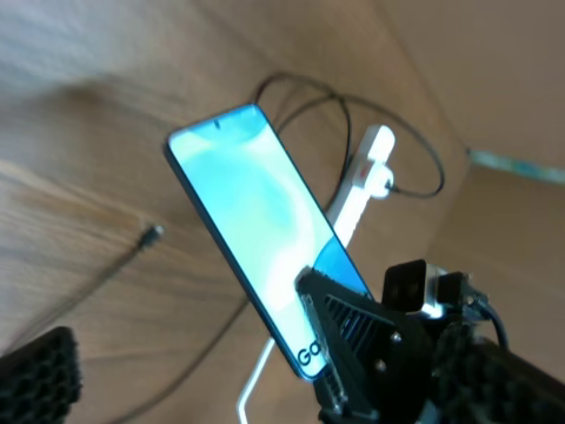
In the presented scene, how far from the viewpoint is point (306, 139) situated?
0.53m

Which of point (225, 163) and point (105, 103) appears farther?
point (105, 103)

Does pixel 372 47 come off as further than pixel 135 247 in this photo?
Yes

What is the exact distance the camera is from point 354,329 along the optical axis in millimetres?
233

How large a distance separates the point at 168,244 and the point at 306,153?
0.23 m

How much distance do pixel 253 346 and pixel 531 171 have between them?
0.71m

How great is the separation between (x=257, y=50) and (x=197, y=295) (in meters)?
0.31

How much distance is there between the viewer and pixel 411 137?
2.379 feet

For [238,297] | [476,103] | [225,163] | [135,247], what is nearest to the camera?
[225,163]

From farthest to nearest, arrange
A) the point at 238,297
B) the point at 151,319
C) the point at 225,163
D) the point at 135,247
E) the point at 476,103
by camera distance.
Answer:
the point at 476,103, the point at 238,297, the point at 151,319, the point at 135,247, the point at 225,163

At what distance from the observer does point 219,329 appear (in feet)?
1.78

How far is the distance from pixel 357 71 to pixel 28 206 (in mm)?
452

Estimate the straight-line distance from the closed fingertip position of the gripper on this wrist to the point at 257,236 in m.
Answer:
0.13

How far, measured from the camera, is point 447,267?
0.93 meters

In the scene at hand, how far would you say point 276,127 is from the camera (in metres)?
0.48

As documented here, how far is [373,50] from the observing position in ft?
1.86

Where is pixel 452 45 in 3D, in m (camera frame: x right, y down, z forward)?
(0.238, -0.235, 0.560)

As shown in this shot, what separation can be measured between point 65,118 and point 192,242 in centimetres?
19.9

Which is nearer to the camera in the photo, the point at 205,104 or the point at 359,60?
the point at 205,104

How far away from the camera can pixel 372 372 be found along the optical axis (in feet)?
0.72

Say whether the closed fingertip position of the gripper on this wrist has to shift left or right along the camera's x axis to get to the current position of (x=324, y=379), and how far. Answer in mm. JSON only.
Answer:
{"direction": "right", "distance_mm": 33}

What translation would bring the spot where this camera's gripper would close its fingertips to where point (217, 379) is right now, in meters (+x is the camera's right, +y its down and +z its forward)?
(-0.091, 0.223, 0.483)

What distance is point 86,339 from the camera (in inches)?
15.72

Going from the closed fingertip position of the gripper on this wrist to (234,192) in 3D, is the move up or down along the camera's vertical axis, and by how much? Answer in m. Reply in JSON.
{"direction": "up", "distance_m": 0.045}

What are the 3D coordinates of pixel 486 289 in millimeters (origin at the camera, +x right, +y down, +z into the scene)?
(447, 170, 880)

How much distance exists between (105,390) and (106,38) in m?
0.39

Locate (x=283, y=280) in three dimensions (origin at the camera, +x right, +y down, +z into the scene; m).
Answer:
(0.000, 0.040, 0.221)
